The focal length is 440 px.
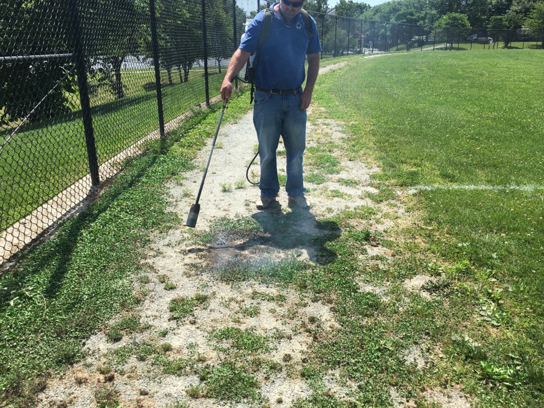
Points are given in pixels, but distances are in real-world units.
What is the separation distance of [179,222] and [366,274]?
1951 mm

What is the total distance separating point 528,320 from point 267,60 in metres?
3.10

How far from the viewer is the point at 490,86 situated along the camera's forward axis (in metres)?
14.4

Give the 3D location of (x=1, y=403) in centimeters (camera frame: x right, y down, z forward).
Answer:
(-139, 103, 226)

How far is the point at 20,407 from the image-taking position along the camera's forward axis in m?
2.26

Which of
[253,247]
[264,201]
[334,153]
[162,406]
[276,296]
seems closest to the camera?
[162,406]

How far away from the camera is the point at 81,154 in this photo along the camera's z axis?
20.7ft

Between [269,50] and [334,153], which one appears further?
[334,153]

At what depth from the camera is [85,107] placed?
5094 mm

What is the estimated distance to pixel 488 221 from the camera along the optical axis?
4.27m

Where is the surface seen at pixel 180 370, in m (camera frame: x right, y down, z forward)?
(-0.52, 0.96, 2.53)

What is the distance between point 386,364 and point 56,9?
4.74 meters

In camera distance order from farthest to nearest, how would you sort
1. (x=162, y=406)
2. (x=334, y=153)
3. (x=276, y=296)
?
(x=334, y=153) > (x=276, y=296) > (x=162, y=406)

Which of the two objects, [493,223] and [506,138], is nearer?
[493,223]

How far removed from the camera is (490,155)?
21.0 ft

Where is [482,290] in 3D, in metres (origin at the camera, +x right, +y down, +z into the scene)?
(1.54, 0.63, 3.21)

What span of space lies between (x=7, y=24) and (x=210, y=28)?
6307 mm

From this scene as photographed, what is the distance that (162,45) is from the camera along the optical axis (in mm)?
7668

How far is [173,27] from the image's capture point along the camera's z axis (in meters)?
8.16

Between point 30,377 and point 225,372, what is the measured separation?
1071mm

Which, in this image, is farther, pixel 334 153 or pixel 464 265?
pixel 334 153

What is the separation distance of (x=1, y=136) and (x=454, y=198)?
6.35 metres

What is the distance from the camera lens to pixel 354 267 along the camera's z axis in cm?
358
